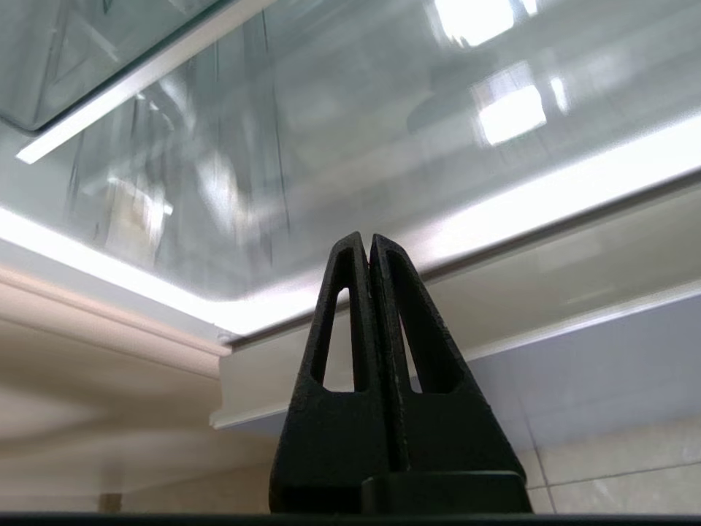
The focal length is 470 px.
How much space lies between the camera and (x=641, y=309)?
275 mm

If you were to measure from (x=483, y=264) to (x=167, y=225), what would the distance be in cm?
21.3

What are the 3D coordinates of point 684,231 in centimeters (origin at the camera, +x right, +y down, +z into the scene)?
(19.0, -1.8, 27.5)

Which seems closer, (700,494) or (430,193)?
(430,193)

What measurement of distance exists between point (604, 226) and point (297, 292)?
20.8cm

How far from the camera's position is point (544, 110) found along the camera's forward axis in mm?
260

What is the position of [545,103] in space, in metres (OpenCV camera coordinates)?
(0.104, -0.086, 0.257)

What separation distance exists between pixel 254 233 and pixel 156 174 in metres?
0.076

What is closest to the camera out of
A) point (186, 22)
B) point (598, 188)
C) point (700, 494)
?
point (186, 22)

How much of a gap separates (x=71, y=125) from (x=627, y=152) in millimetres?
298

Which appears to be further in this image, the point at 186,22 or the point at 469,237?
the point at 469,237

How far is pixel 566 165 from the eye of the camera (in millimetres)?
277

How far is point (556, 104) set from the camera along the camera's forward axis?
0.256m

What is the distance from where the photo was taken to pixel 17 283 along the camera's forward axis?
0.311 metres

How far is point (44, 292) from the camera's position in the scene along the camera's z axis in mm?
331

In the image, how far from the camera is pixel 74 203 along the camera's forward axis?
0.857 ft

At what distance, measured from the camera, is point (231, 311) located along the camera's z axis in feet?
1.197

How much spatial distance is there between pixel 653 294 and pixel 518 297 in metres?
0.072

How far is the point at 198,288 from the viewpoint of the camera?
0.343 meters

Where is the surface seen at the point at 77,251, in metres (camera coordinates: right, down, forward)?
(-0.165, -0.007, 0.276)

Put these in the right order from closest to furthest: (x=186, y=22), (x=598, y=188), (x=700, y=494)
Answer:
(x=186, y=22)
(x=598, y=188)
(x=700, y=494)

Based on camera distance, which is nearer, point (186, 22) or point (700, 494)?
point (186, 22)

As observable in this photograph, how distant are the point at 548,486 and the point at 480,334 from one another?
0.837 meters
